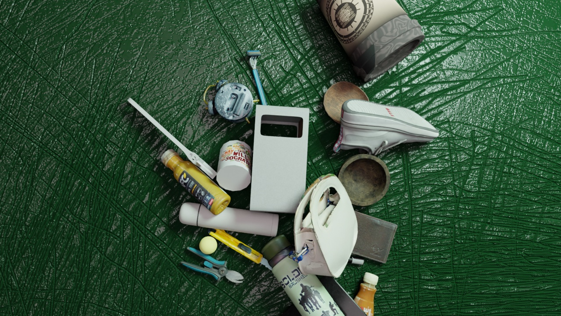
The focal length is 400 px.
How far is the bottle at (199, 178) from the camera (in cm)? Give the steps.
Opposite edges: (163, 153), (225, 208)
Real size across the line of sight ≈ 18.7 cm
Size in the image = √((225 − 163)² + (208 − 153)²) = 83 px
Distance = focal length × real size ÷ size in the image = 400 × 18.7 ÷ 83 = 90.1 cm
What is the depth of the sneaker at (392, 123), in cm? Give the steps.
Opposite edges: (340, 126), (439, 132)
Real size across the line of sight ≈ 23.3 cm
Size in the image = √((439 − 340)² + (132 − 126)²) = 99 px
Distance = focal length × real size ÷ size in the image = 400 × 23.3 ÷ 99 = 94.1 cm
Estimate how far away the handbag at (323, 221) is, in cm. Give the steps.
Opposite edges: (328, 174), (328, 276)
Real size across the line of sight ≈ 21.8 cm
Size in the image = 276 − 174 = 102 px
Distance = focal length × real size ÷ size in the image = 400 × 21.8 ÷ 102 = 85.5 cm
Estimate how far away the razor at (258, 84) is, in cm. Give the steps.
Opposite edges: (255, 50), (262, 104)
Real size across the line of sight ≈ 13.3 cm
Size in the image = √((262 − 255)² + (104 − 50)²) = 54 px
Distance = focal length × real size ÷ size in the image = 400 × 13.3 ÷ 54 = 98.5 cm
